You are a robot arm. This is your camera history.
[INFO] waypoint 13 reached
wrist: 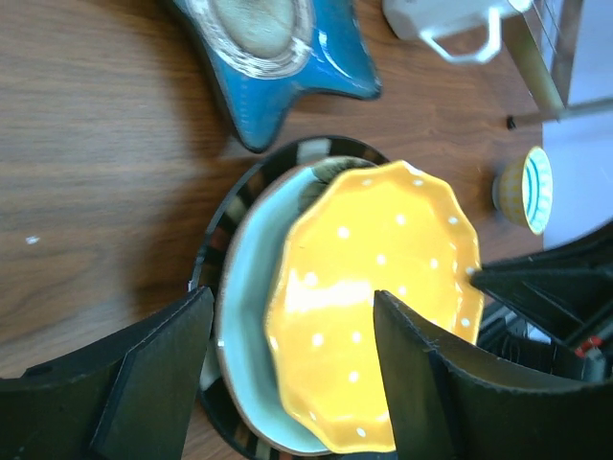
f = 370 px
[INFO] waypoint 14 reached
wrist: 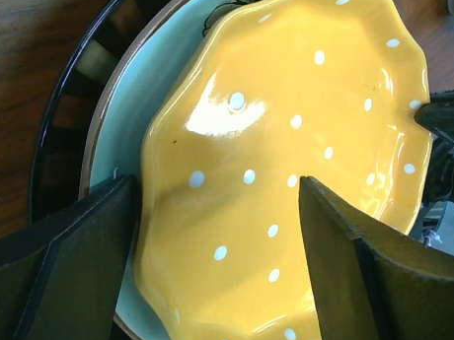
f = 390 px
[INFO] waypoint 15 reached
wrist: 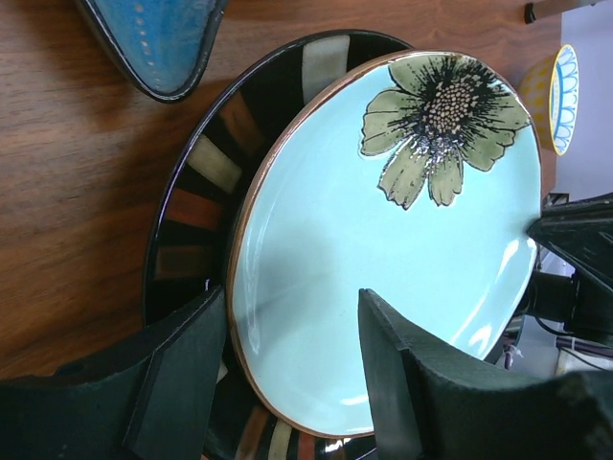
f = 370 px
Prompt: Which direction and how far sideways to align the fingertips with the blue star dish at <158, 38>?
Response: Left by 1.9 inches

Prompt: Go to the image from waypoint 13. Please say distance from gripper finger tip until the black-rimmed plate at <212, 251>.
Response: About 2.7 inches

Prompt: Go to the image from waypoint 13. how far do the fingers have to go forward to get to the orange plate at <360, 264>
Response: About 2.9 inches

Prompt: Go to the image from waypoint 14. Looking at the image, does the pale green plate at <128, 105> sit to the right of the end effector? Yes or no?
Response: No

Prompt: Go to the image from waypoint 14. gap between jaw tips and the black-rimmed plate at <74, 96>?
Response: About 2.4 inches

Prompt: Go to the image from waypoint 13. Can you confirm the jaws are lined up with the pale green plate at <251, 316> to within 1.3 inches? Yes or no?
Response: No

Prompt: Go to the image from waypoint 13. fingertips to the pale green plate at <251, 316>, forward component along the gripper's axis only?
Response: About 0.8 inches

